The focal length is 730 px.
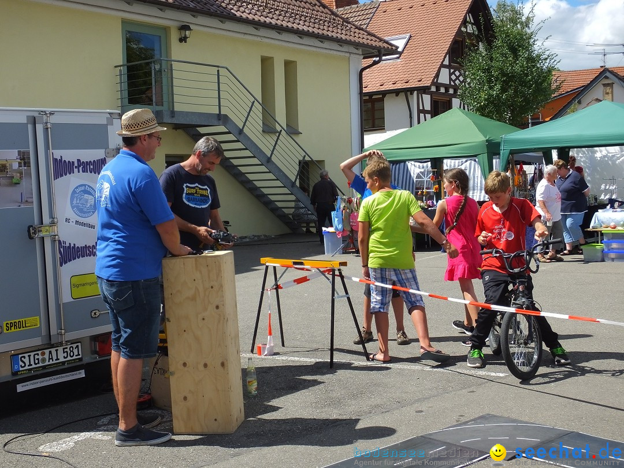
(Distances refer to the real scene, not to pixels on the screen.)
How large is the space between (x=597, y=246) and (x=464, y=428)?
947cm

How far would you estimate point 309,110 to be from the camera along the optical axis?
23125 mm

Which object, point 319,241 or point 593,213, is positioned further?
point 319,241

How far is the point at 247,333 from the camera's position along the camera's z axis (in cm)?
817

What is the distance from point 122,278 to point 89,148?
1.66 meters

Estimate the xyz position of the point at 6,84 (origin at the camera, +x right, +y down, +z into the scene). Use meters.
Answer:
(-6.38, -3.11, 15.22)

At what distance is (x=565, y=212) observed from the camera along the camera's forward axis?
1418 cm

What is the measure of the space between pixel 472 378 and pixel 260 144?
1609 cm

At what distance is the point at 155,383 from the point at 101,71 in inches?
514

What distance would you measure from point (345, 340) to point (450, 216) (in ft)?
5.52

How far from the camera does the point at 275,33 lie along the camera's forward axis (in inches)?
843

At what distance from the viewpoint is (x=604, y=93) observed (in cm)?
4772

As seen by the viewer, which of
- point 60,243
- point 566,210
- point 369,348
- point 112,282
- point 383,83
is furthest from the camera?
point 383,83

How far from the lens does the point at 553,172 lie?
13.4 meters

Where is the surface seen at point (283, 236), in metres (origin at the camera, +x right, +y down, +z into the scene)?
(-0.81, 0.06, 21.20)

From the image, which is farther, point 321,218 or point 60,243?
point 321,218

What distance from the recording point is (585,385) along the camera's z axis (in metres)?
5.58

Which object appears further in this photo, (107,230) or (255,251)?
(255,251)

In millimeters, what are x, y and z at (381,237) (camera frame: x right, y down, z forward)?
(610, 33, 6449)

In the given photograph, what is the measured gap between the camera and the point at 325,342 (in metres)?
7.58

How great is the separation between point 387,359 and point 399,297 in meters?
0.62

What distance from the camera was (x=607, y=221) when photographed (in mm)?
13578

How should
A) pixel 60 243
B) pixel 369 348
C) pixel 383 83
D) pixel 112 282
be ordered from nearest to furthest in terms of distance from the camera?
pixel 112 282 → pixel 60 243 → pixel 369 348 → pixel 383 83
